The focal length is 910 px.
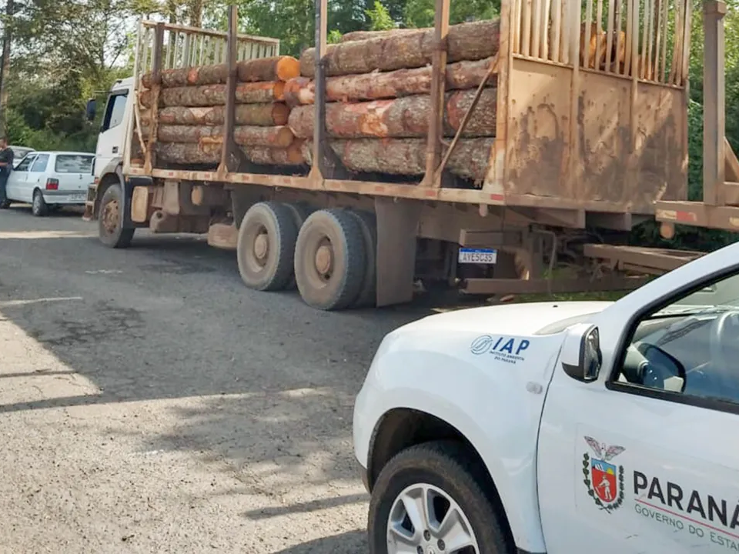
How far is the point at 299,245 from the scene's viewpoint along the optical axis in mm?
10384

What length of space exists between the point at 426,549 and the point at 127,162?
39.9ft

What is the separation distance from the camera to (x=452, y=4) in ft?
64.3

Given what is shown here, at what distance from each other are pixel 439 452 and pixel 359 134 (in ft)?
21.2

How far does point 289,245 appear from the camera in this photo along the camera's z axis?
35.5ft

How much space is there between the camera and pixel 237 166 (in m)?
11.8

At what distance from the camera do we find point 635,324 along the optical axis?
8.58ft

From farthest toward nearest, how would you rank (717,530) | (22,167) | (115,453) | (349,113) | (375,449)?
(22,167) > (349,113) > (115,453) > (375,449) > (717,530)

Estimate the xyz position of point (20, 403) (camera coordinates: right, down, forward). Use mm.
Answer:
(-2320, 841, 6053)

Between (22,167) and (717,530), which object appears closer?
(717,530)

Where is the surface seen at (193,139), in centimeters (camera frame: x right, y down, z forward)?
(-246, -192, 1276)

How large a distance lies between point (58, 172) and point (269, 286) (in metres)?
12.2

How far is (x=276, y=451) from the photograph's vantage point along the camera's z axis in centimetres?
526

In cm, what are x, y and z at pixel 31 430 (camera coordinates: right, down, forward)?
(-205, 93, 552)

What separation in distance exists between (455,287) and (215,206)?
13.5ft

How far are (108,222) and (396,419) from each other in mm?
12542

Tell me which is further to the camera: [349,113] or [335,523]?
[349,113]

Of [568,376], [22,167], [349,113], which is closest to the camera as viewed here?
[568,376]

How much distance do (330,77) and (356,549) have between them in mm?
6567

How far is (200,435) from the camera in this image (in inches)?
217

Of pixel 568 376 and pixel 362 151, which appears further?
pixel 362 151

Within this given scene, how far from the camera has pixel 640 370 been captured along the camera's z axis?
257 cm

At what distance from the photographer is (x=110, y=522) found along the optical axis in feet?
13.7
